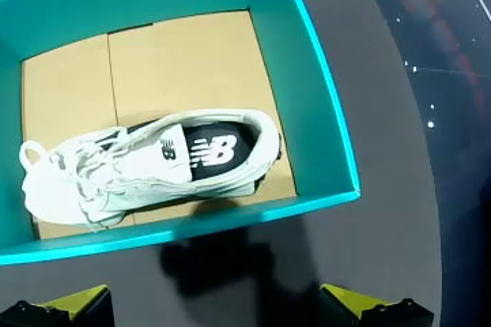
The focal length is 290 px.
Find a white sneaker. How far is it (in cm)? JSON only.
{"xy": [204, 153], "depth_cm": 30.6}
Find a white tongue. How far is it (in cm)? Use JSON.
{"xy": [162, 160], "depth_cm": 25.3}
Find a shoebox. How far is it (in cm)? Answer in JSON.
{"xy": [135, 37], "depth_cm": 35.7}
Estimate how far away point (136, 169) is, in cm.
25.6
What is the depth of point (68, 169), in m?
0.261
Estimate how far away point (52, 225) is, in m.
0.331
